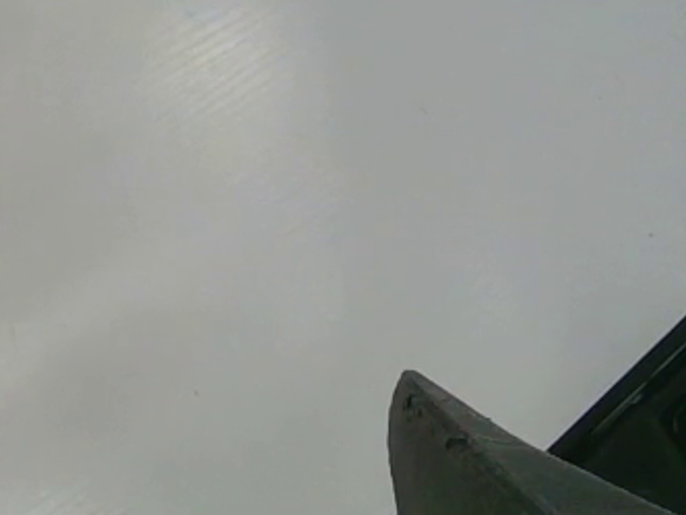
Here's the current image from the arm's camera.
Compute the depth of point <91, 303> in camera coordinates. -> The camera is 376 mm from point <91, 303>.
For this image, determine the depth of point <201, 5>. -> About 423 mm from the camera.
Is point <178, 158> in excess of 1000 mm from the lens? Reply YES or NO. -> NO.
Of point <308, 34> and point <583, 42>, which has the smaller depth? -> Closer: point <308, 34>
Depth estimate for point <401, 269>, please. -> Somewhere near 457 mm.
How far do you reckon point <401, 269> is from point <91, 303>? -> About 159 mm.
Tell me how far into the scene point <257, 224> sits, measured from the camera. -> 421 mm.
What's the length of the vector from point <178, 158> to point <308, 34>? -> Estimated: 98 mm.
